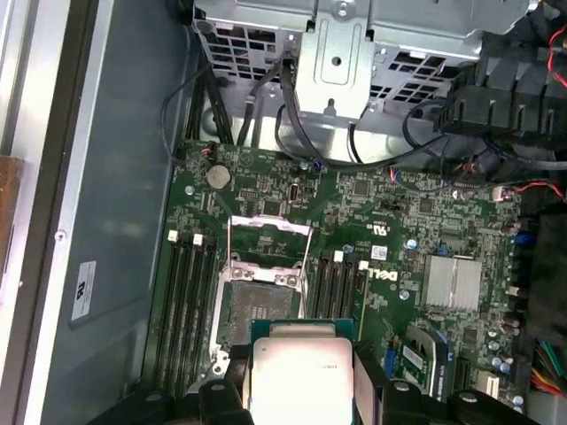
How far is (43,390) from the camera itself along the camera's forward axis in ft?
0.48

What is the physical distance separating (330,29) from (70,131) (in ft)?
0.55

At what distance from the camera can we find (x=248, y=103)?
12.63 inches

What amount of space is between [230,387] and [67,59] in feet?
0.50

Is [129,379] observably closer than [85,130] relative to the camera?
No

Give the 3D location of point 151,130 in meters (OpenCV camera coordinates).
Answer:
(-0.092, -0.060, 0.247)

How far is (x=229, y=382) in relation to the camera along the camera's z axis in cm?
11.1

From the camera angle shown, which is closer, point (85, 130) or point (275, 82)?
point (85, 130)

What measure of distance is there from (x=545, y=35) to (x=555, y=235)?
142mm

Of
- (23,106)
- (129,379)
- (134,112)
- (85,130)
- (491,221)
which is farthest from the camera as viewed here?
(23,106)

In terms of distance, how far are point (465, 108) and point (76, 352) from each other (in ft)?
0.92

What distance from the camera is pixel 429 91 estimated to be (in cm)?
28.9

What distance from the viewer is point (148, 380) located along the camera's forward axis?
0.29m

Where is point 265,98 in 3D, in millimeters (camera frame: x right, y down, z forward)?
(-15, -108, 322)

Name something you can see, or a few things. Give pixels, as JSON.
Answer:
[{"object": "cpu cover", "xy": [267, 224]}]

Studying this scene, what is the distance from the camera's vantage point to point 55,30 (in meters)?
0.33

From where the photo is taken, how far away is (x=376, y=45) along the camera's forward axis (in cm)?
23.3

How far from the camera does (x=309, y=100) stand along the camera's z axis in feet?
0.74
